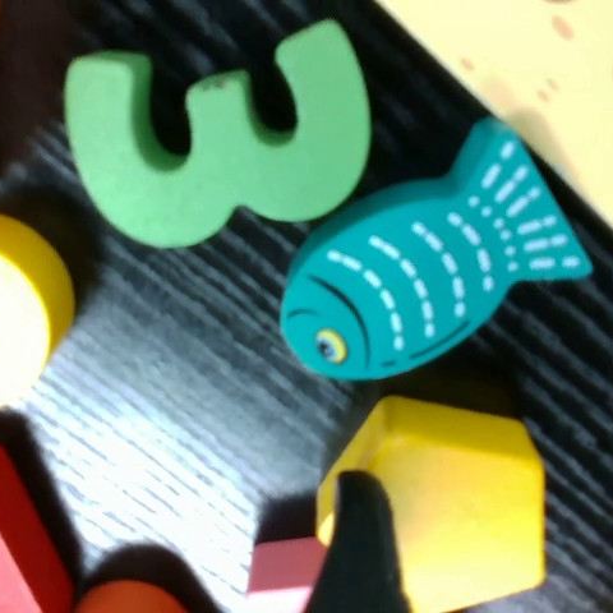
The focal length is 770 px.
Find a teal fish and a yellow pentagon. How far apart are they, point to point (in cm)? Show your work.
Teal fish: at (411, 268), depth ~ 9.4 cm
Yellow pentagon: at (459, 471), depth ~ 10.4 cm
Gap across the image ~ 2.8 cm
Depth gap = 10.4 - 9.4 = 1.0 cm
Total distance = sqrt(gap across the image**2 + depth gap**2) = sqrt(2.8**2 + 1.0**2) = 3.0 cm
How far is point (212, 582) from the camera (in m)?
0.131
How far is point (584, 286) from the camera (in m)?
0.104
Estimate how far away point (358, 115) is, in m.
0.087
